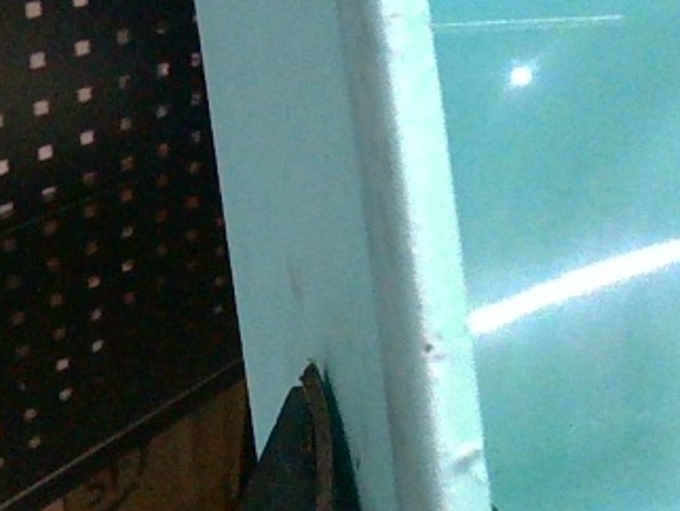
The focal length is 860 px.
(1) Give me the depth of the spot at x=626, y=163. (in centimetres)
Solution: 17.7 cm
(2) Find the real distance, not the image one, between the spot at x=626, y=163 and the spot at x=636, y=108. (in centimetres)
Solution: 1.1 cm
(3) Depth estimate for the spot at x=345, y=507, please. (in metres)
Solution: 0.091 m
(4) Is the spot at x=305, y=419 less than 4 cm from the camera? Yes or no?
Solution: No
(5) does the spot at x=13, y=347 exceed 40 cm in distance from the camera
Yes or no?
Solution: Yes
